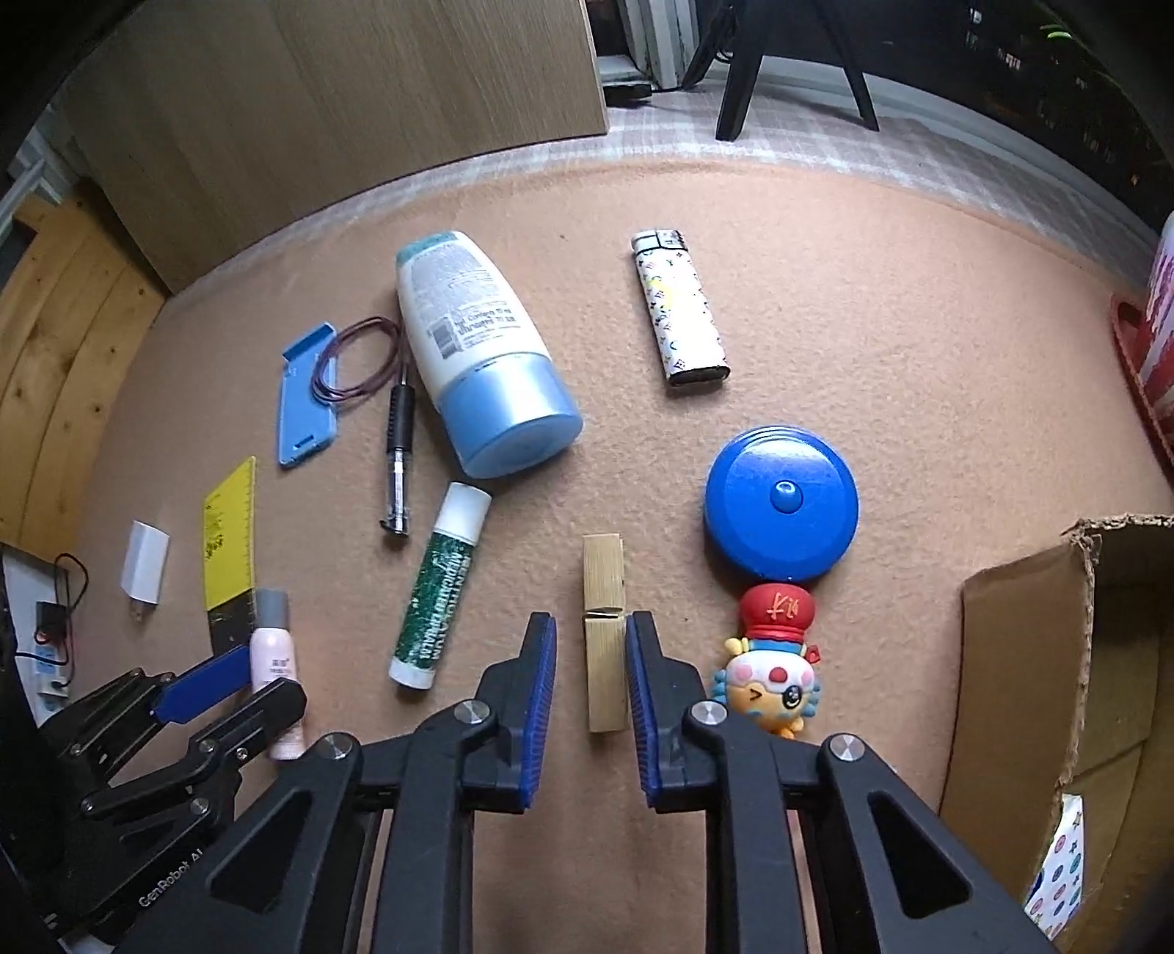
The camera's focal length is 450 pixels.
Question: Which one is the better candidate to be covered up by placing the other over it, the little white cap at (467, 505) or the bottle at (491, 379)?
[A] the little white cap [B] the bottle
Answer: A

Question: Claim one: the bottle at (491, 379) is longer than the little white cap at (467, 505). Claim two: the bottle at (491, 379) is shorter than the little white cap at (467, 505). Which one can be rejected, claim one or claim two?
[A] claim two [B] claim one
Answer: A

